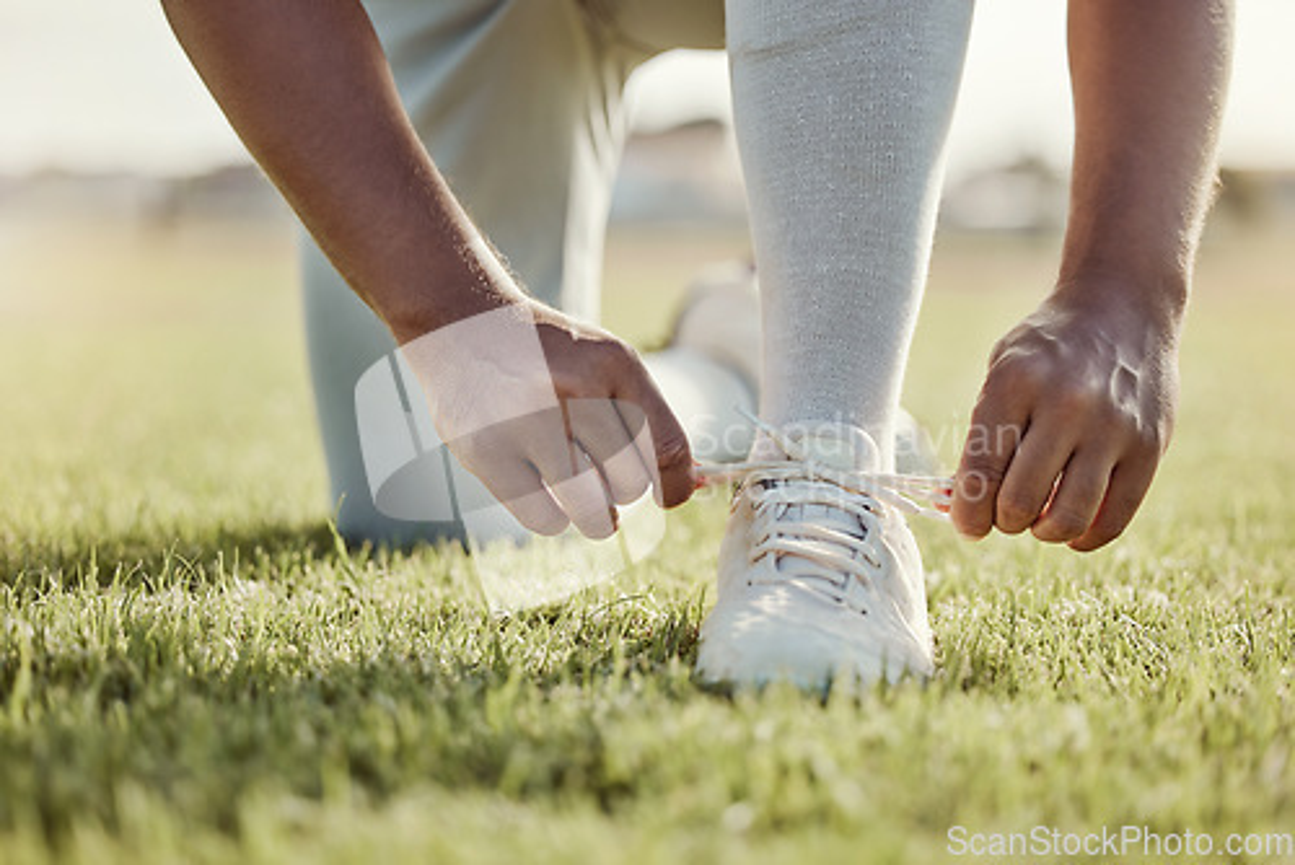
(1) Which lies at a shorter distance from the camera: point (1218, 53) or point (560, 156)?
Solution: point (1218, 53)
(2) Check whether the distance from the camera to the shoe lace at (827, 511) exceeds 70 inches. Answer yes or no.
Solution: No.
(3) Find the distance between the white shoe at (819, 568) and the camera. (in inches) Number only.
Solution: 33.2
(4) Is the separation between point (902, 231) and the camera under 60 inches? Answer yes or no.
Solution: Yes.
(5) Estimate how far from the lens point (931, 117) is. (in inches) Number only.
Solution: 35.5
